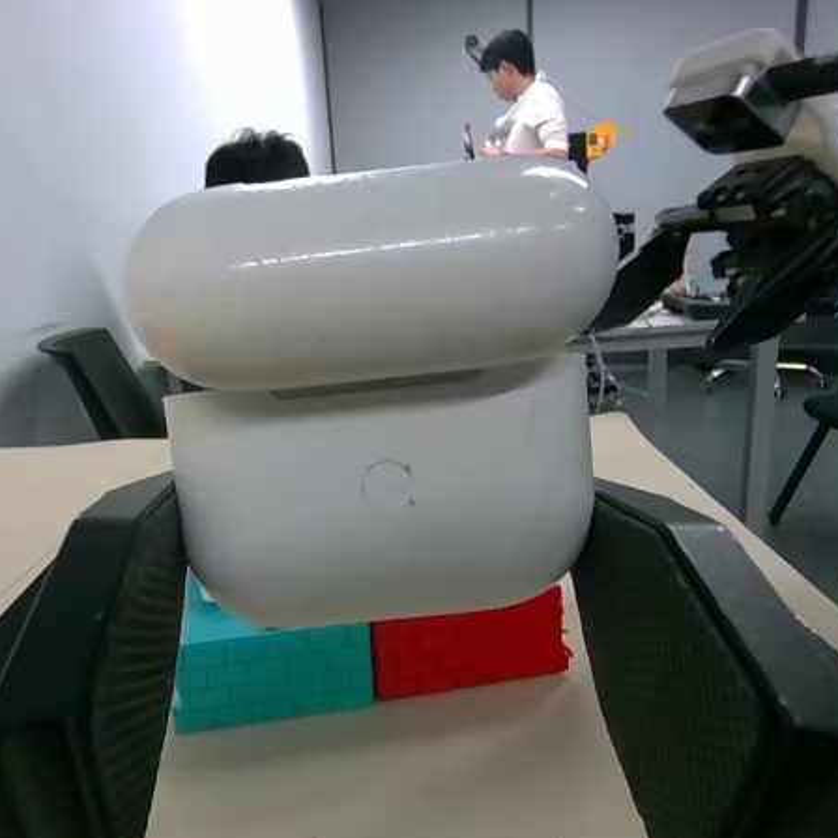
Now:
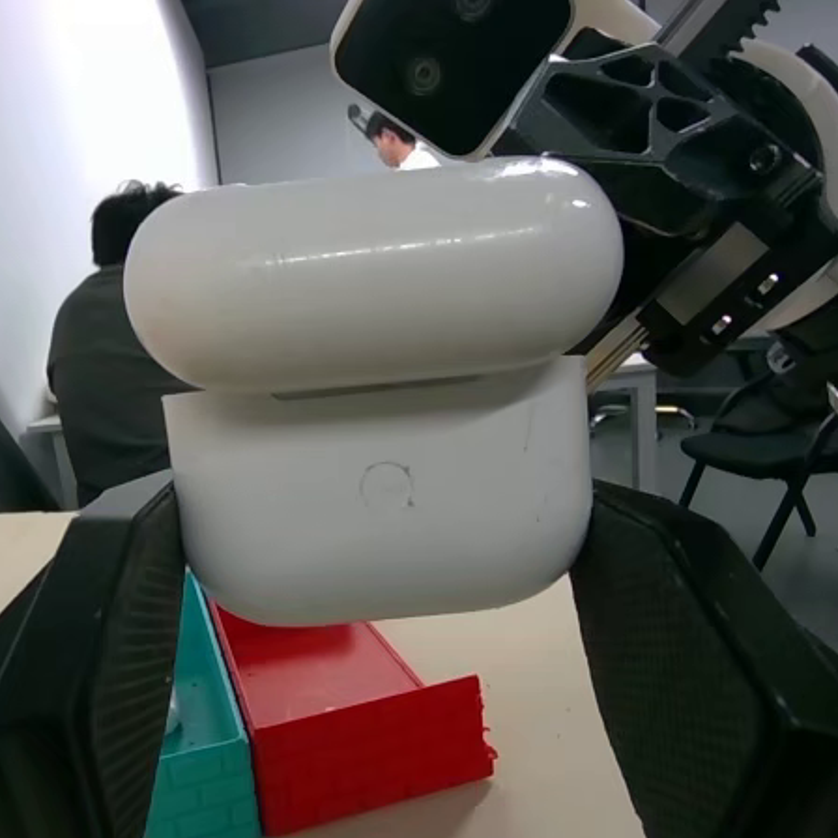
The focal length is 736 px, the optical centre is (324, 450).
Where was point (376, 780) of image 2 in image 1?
[470, 665]
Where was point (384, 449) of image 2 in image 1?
moved
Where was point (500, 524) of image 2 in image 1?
moved
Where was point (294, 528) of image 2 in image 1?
moved
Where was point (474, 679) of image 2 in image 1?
[559, 588]
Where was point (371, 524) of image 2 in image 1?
moved
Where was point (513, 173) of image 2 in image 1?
moved
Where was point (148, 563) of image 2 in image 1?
on the gripper
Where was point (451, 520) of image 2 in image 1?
moved
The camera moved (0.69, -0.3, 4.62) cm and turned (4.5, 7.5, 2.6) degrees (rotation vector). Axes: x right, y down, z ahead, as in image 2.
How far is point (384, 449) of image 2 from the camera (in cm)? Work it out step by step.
Match in image 1: it moved, so can't triangulate
Depth by eye ≈ 8.5 cm
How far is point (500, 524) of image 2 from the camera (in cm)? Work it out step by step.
Match in image 1: it moved, so can't triangulate
Depth by eye ≈ 8.5 cm
